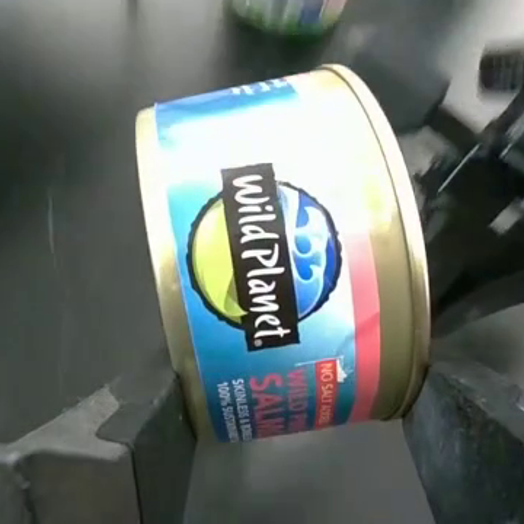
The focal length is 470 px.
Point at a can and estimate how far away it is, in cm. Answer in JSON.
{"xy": [283, 217], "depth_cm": 8.1}
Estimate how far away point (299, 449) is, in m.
0.22
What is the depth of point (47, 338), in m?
0.22
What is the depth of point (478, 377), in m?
0.08
